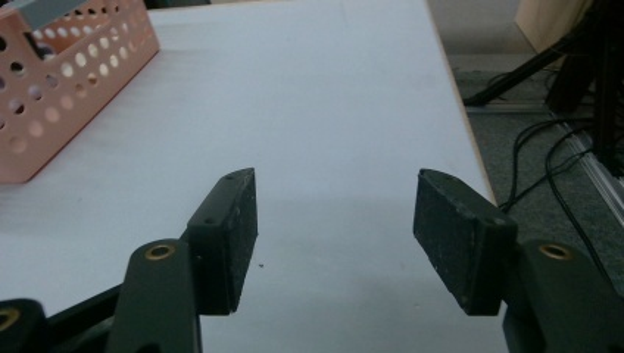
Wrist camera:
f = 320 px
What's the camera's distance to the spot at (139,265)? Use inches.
approx. 2.4 inches

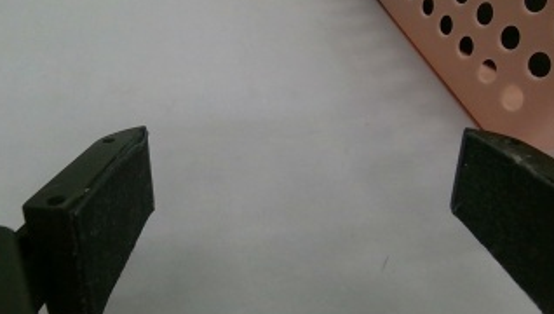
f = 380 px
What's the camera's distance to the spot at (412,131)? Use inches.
approx. 8.3 inches

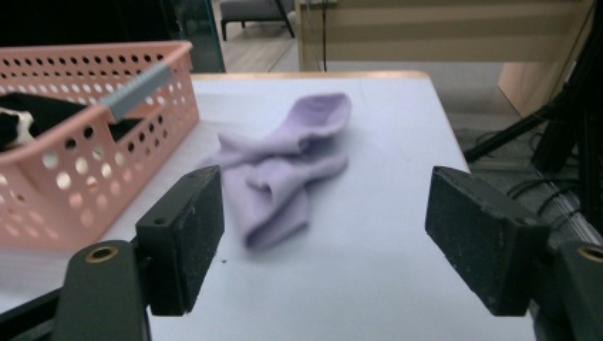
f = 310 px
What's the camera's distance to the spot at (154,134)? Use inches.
approx. 10.6 inches

